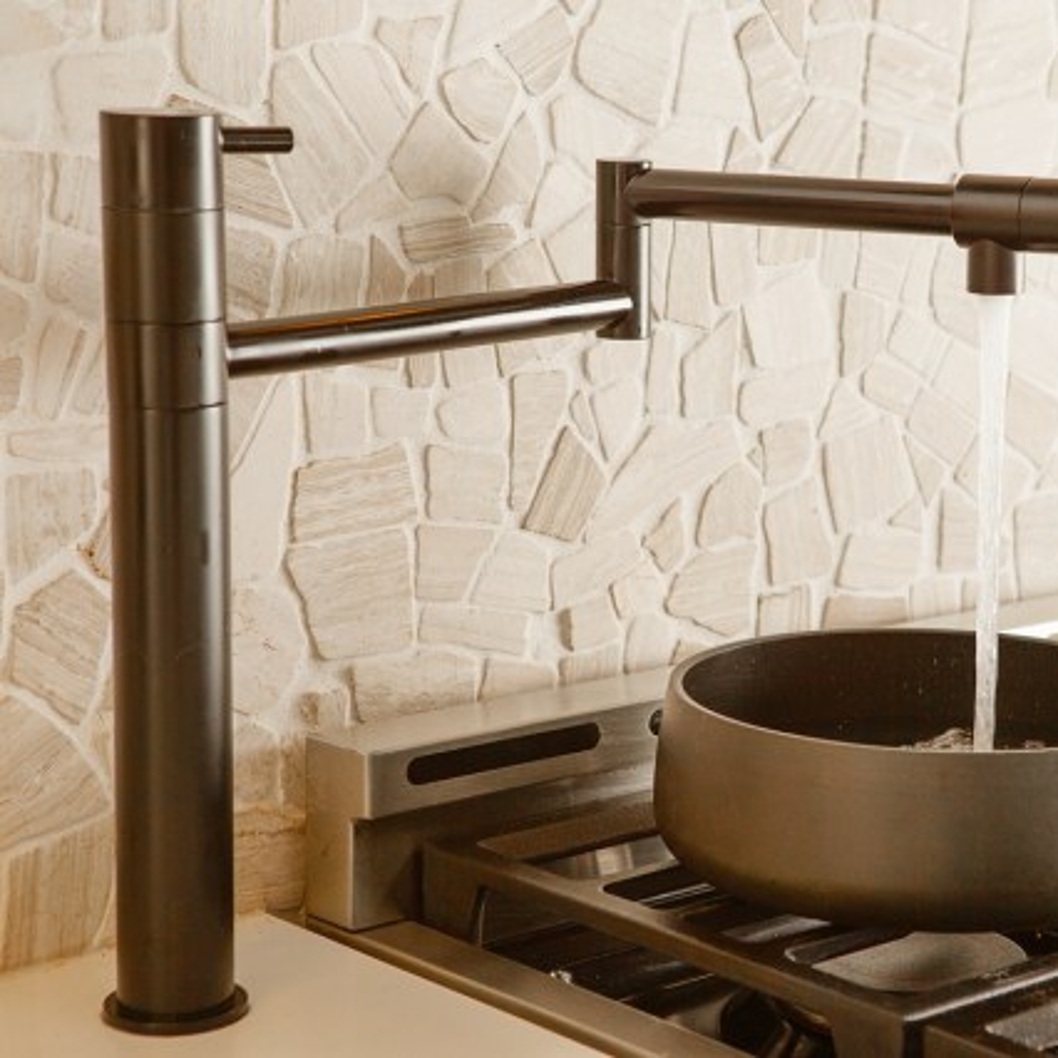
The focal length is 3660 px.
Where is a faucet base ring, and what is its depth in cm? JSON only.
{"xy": [175, 1019], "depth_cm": 150.4}
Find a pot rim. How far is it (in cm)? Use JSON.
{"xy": [902, 748], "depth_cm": 152.2}
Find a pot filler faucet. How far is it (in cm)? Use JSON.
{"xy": [197, 460], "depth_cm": 146.7}
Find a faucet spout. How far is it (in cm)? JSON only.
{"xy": [860, 209], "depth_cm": 156.6}
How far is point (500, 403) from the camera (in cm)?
174.4
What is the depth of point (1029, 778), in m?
1.50
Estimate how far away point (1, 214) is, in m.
1.54
